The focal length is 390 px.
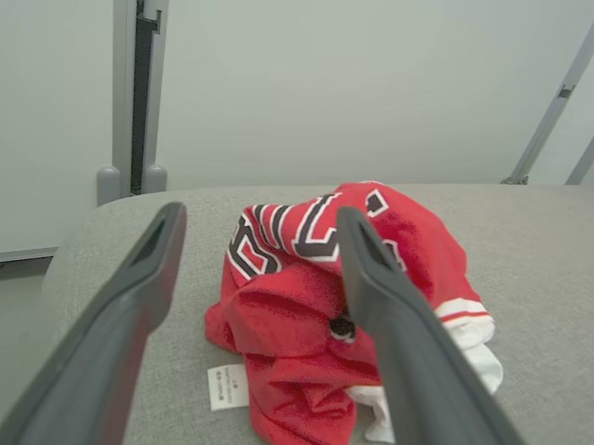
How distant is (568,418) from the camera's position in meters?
0.250

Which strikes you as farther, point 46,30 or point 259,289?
point 46,30

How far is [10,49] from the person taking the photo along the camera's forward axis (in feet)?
1.513

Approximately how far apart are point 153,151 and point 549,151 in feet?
3.574

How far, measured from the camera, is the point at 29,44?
468 millimetres

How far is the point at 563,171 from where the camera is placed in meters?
1.112

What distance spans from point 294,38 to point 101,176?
40.5cm

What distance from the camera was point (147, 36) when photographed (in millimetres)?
538

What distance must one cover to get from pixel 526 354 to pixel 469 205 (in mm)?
244

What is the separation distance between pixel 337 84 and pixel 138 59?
1.194 feet

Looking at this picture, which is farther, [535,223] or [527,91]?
[527,91]

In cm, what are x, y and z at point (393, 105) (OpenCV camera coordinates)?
(20.3, -25.0, 81.4)

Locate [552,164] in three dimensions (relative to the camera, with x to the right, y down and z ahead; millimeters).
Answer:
(727, -168, 1129)

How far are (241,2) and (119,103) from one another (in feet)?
0.816

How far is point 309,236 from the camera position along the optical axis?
18.3 centimetres

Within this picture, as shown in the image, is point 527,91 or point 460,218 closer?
point 460,218

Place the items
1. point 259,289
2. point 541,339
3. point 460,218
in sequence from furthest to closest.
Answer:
point 460,218 → point 541,339 → point 259,289

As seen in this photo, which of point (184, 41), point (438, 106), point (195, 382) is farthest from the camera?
point (438, 106)

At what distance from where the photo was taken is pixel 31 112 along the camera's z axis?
516mm

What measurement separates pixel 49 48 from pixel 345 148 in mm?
570

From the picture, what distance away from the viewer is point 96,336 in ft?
0.205

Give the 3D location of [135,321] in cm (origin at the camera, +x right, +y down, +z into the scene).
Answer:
(-3.0, 1.8, 6.9)

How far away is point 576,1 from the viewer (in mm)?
863
